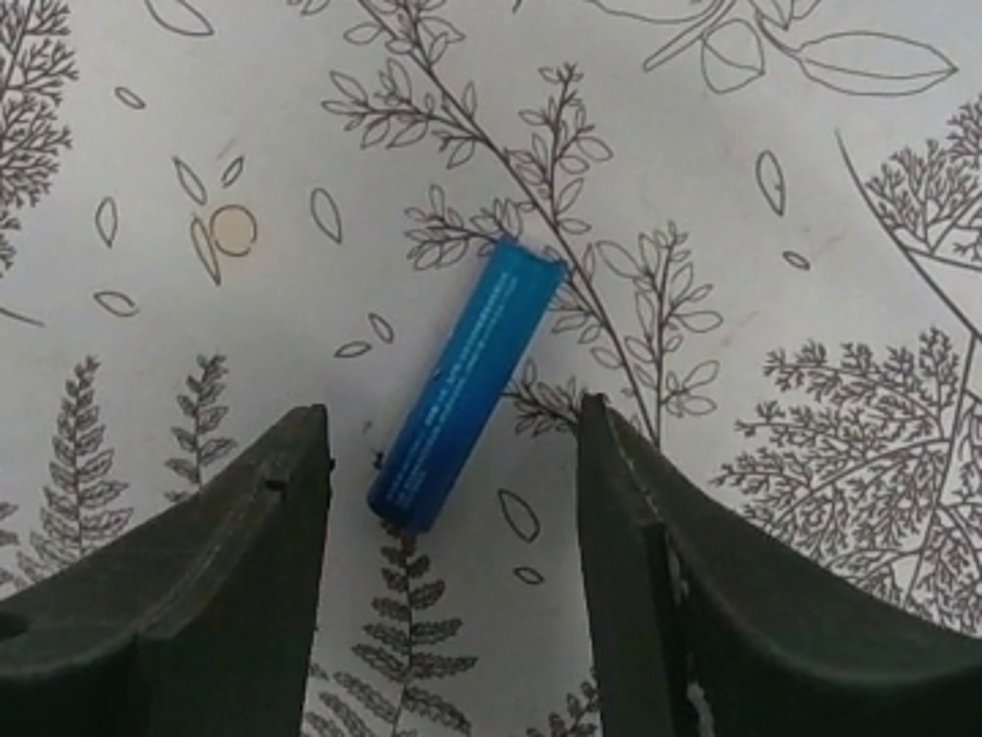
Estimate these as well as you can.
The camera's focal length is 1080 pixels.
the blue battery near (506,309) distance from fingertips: 2 centimetres
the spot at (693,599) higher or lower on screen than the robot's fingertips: lower
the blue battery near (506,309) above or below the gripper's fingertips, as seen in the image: above
